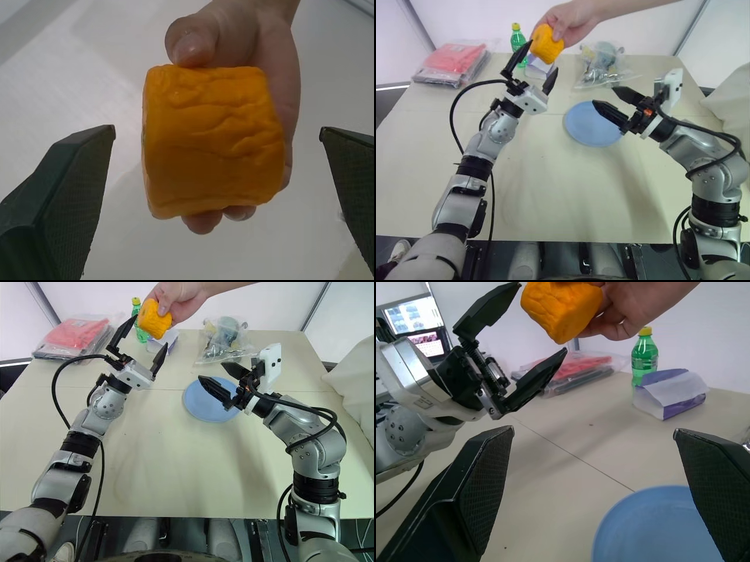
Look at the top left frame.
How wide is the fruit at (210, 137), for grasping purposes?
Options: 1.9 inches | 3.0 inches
1.9 inches
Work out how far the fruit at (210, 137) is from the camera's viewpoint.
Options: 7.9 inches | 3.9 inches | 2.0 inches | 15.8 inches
3.9 inches
